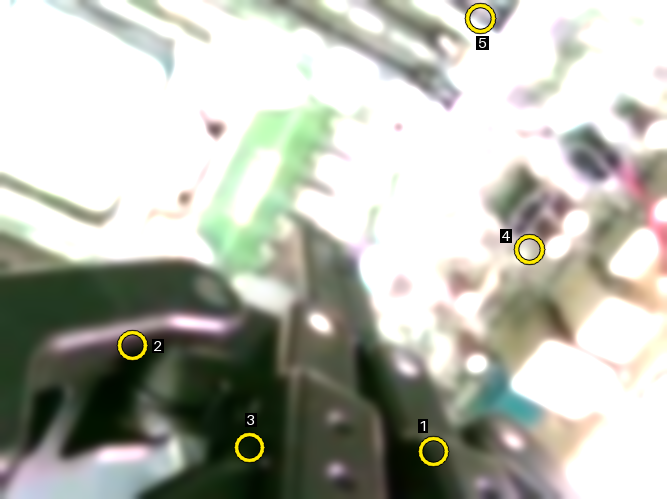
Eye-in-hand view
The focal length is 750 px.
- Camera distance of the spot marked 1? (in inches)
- 3.8 inches
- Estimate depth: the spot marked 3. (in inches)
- 3.8 inches
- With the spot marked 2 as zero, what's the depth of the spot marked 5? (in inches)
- 3.3 inches
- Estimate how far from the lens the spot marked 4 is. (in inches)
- 8.7 inches
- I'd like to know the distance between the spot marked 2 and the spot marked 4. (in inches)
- 5.9 inches
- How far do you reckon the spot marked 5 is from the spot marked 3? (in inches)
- 4.8 inches
